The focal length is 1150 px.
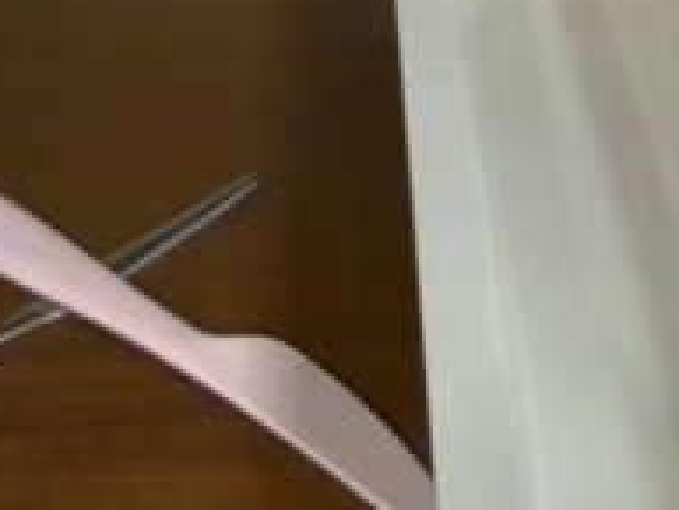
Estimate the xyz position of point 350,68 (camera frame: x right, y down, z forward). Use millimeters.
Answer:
(4, -64, 389)

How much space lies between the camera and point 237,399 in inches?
11.53

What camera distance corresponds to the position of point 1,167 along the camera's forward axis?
0.362 metres

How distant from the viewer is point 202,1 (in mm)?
422

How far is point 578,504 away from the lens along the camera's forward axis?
10.66 inches

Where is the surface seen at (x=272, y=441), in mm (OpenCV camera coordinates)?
(-16, 45, 287)

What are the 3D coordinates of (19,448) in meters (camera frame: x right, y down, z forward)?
(-0.078, 0.047, 0.290)

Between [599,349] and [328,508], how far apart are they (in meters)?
0.083

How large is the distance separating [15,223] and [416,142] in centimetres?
12.7

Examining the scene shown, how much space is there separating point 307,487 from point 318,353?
4.0 centimetres

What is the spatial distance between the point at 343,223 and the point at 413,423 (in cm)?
7.2

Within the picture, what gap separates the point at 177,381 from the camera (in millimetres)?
301

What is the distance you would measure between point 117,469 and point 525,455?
111 mm

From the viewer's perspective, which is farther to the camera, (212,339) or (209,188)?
(209,188)

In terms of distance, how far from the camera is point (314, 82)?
386 mm

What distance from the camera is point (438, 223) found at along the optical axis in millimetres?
262

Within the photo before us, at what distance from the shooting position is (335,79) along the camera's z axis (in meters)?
0.387

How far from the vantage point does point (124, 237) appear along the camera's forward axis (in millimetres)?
338

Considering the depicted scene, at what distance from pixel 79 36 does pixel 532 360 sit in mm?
208
